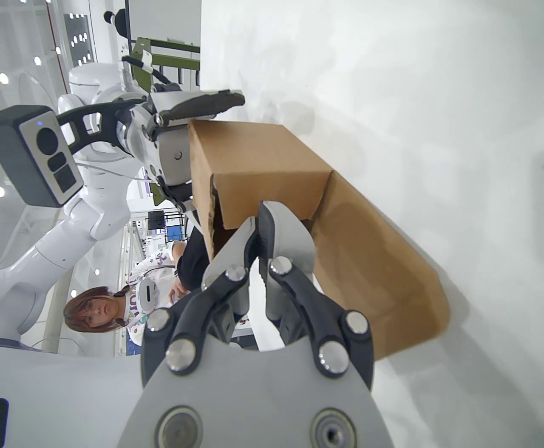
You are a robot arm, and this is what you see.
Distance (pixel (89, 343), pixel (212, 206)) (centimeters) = 536
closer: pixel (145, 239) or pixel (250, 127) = pixel (250, 127)
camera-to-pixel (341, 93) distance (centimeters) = 11
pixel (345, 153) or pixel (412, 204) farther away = pixel (345, 153)
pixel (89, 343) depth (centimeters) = 349
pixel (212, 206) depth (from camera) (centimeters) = 11
